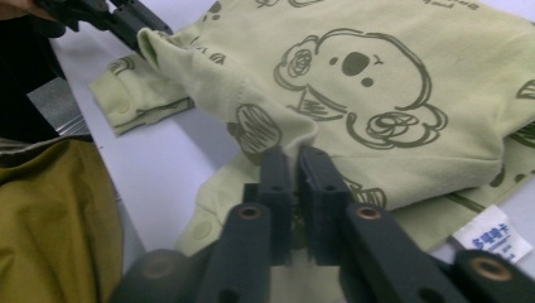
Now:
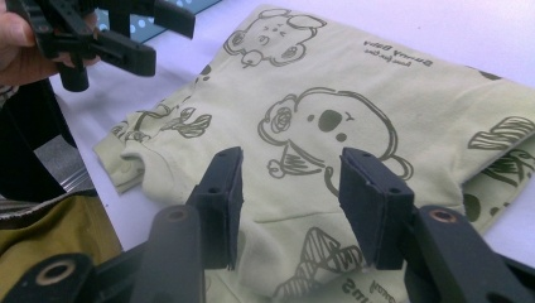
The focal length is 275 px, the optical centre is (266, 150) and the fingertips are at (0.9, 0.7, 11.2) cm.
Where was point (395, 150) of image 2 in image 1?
[428, 98]
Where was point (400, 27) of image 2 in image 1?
out of view
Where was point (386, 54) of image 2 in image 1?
out of view
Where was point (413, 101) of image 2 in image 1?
[454, 44]
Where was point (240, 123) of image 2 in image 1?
[253, 67]
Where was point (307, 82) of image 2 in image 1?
[331, 23]
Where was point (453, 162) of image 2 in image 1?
[496, 113]
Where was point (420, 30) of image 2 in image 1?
out of view
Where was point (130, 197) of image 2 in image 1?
[129, 139]
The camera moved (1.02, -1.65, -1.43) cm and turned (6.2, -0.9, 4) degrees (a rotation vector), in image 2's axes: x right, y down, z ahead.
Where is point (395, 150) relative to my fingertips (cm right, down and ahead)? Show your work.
In image 1: (428, 98)
Lens distortion: small
With the camera's turn undone = (428, 98) rotated by (-6.2, 0.9, -4) degrees = (428, 117)
Disparity in x = 428 - 395 = 33 px
Pixels from centre = 428 - 266 = 162 px
Depth = (focal length × move right - pixels from centre × move ahead) / disparity = (275 × 1.02 - 162 × (-1.43)) / 33 = (280.5 - (-231.66)) / 33 = 512.16 / 33 = 15.5 cm
Right of the camera = (x - centre x) × depth / focal length = (395 - 266) × 15.5 / 275 = 7.3 cm
Down from the camera = (y - centre y) × depth / focal length = (150 - 150) × 15.5 / 275 = 0.0 cm
From the fingertips = (right, down, depth) - fingertips = (7.3, 0.0, 15.5) - (0.9, 0.7, 11.2) = (6.4, -0.7, 4.3) cm
Between the fingers? no
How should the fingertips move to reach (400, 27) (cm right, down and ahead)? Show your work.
In image 1: out of view, so can't triangulate
Depth ≈ 26.6 cm
Right of the camera ≈ 13.1 cm
Down from the camera ≈ -12.1 cm
From the fingertips = (right, down, depth) - fingertips = (13.1, -12.1, 26.6) - (0.9, 0.7, 11.2) = (12.2, -12.8, 15.4) cm
Between the fingers? no
